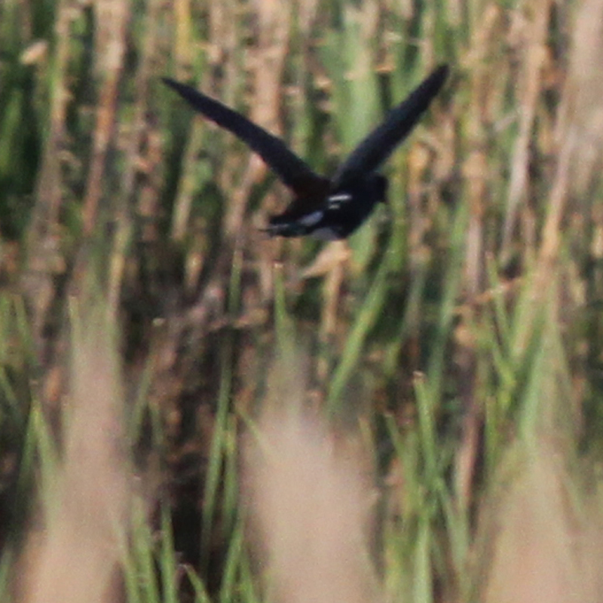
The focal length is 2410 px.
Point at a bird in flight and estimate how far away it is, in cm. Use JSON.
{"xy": [315, 190], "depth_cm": 316.0}
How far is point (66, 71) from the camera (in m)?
3.557
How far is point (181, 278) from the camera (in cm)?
360.3
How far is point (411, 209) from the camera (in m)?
3.544
